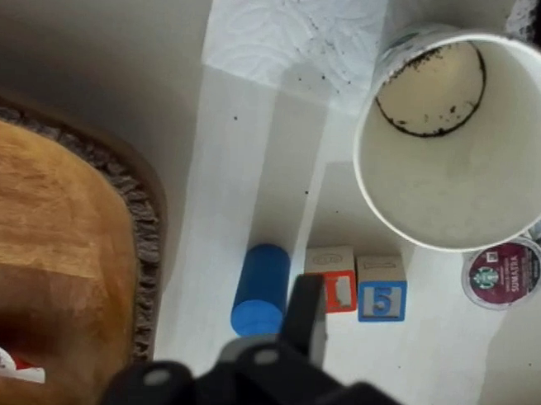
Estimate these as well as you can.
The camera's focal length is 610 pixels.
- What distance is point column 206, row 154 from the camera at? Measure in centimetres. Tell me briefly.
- Point column 206, row 154 lies at roughly 36.1 cm from the camera.
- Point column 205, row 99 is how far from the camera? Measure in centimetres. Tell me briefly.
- Looking through the camera, point column 205, row 99 is about 34.7 cm away.
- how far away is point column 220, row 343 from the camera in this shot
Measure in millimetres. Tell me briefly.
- Measured from the camera, point column 220, row 343 is 420 mm away.
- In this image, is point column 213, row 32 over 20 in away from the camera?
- No.
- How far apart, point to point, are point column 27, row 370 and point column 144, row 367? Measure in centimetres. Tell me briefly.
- The distance separating point column 27, row 370 and point column 144, row 367 is roughly 33.5 cm.
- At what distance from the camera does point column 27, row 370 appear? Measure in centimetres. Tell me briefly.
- From the viewpoint of this photo, point column 27, row 370 is 40.9 cm away.
